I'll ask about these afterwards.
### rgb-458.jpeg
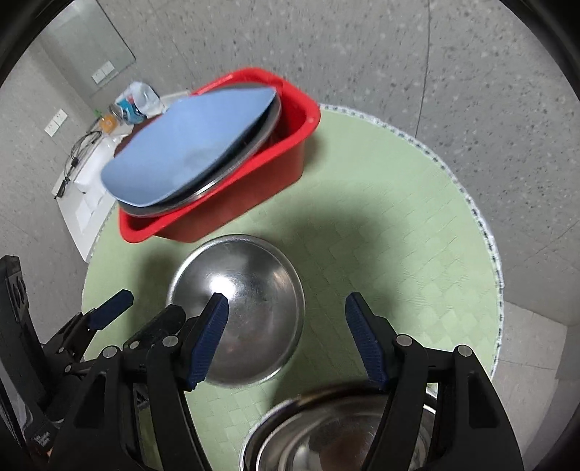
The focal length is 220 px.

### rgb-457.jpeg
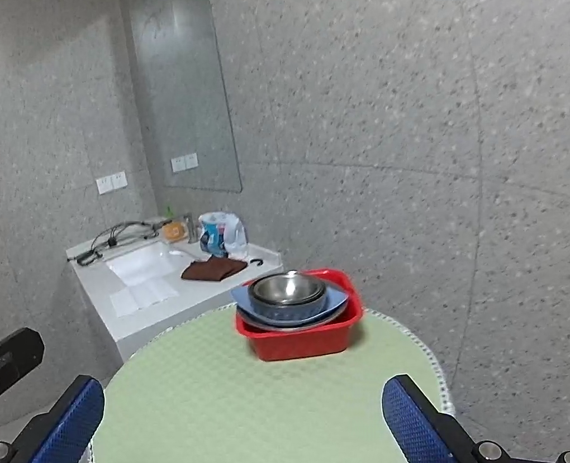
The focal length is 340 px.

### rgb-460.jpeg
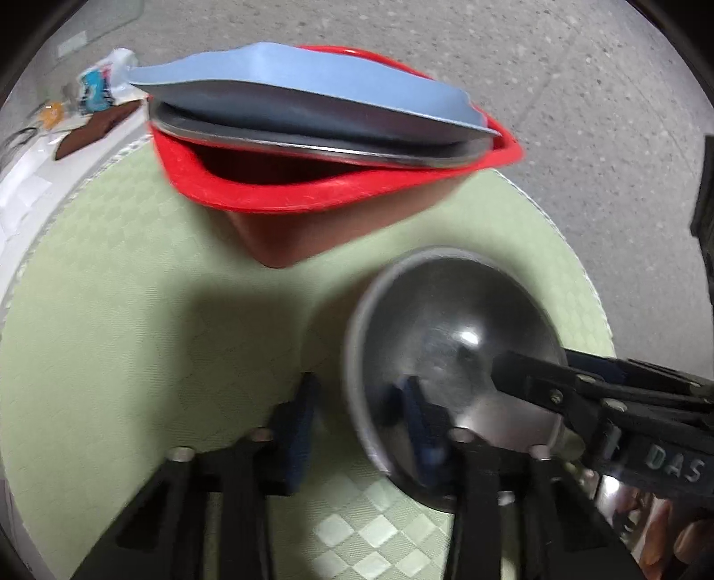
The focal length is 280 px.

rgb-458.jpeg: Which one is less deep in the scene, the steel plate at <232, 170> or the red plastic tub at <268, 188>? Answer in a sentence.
The steel plate is closer.
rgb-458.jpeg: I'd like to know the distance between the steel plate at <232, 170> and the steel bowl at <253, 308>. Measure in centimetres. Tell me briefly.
Roughly 10.6 centimetres.
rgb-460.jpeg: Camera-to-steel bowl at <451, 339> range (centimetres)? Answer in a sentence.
The steel bowl at <451, 339> sits about 14.7 centimetres away.
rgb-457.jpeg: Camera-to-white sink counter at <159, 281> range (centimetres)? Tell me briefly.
About 113.3 centimetres from the camera.
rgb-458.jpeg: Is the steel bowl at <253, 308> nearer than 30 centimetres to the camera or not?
Yes.
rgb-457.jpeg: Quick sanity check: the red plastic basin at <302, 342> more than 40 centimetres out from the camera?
Yes.
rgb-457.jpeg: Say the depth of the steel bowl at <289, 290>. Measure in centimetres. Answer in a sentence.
I'd say 65.3 centimetres.
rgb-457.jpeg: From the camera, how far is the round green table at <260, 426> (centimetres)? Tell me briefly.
Maybe 43.1 centimetres.
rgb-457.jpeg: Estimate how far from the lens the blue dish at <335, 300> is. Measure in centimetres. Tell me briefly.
Estimated at 57.2 centimetres.
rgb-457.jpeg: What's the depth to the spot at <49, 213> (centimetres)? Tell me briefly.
Roughly 154.4 centimetres.
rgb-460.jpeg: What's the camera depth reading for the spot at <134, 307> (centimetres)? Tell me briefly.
Approximately 12.1 centimetres.
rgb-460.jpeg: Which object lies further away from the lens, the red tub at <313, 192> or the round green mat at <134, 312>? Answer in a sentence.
My answer is the round green mat.
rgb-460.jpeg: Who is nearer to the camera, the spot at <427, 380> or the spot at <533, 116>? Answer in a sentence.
It looks like the spot at <427, 380> is nearer.
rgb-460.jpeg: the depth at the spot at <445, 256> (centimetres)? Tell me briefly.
Looks like 12.8 centimetres.
